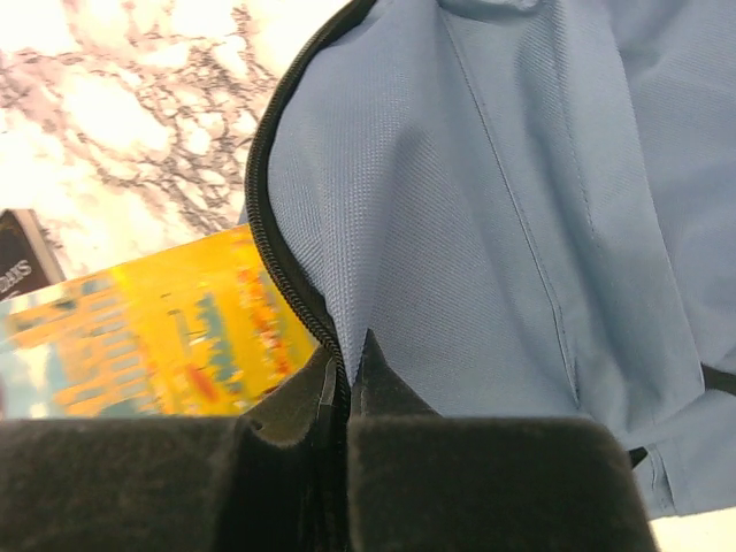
Q1. Can you tell how far point x=485, y=63 is from the camera?
a. 2.5cm
b. 23.7cm
c. 5.3cm
d. 11.2cm
A1. b.

Q2. Can you tell how far point x=174, y=401 is from the camera?
a. 36.1cm
b. 17.8cm
A2. b.

Q3. Can you tell how far point x=106, y=165 is from the camera?
a. 75.9cm
b. 38.9cm
A3. b.

Q4. Can you tell how far point x=190, y=182 is from the camera?
a. 76.0cm
b. 156.5cm
c. 36.9cm
A4. c.

Q5. Can you tell how far point x=654, y=142 is from the camera?
a. 42.8cm
b. 23.3cm
A5. b.

Q6. Can you tell how far point x=405, y=87 is from the camera?
a. 35.3cm
b. 15.9cm
c. 52.5cm
d. 23.7cm
A6. b.

Q7. What's the depth of point x=286, y=217 in this frame?
a. 22.2cm
b. 13.5cm
c. 8.2cm
A7. b.

